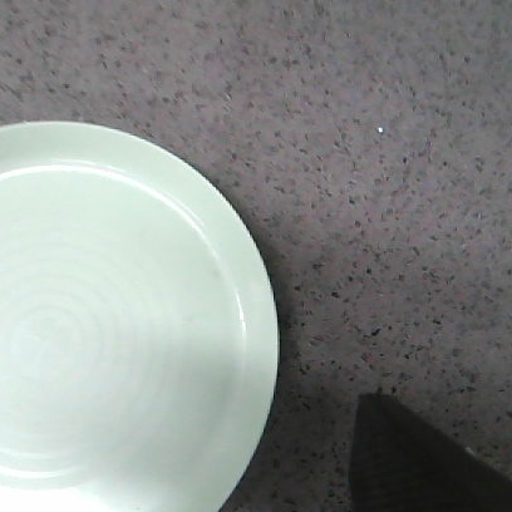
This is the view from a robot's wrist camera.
end effector tip to the plate distance ... 15.4 cm.
